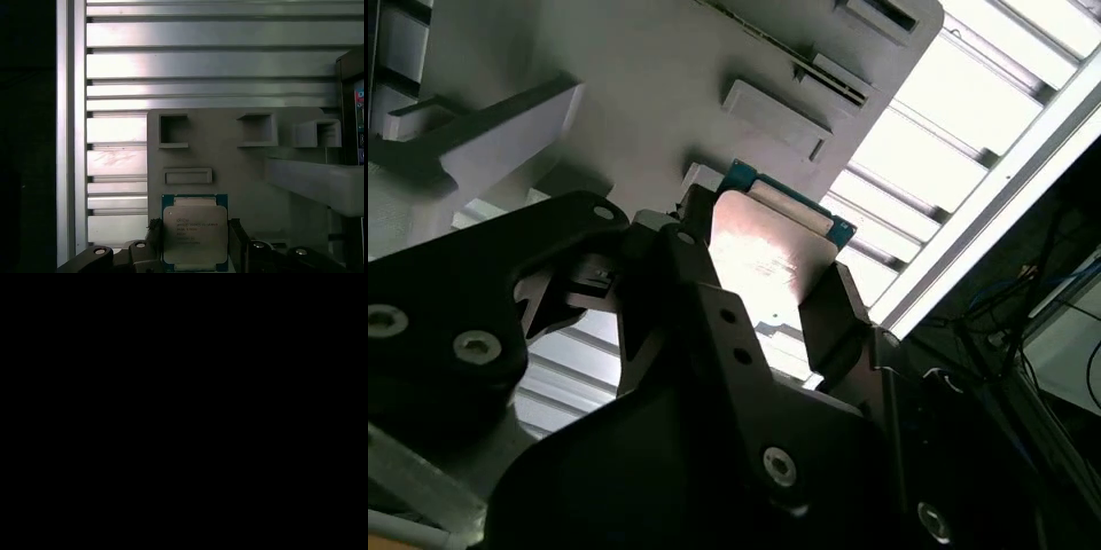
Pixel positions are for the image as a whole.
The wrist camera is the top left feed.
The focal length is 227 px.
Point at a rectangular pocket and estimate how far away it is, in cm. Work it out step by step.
Position in the image: (187, 175)
Edges: (164, 176), (212, 175)
Size in the image = √((212 - 164)² + (176 - 175)²) = 48 px
Actual size ≈ 5.4 cm
Distance = focal length · actual size / size in the image = 227 · 5.4 / 48 = 25.5 cm
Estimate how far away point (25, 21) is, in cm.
108.0
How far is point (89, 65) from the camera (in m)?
0.278
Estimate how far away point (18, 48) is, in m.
1.075
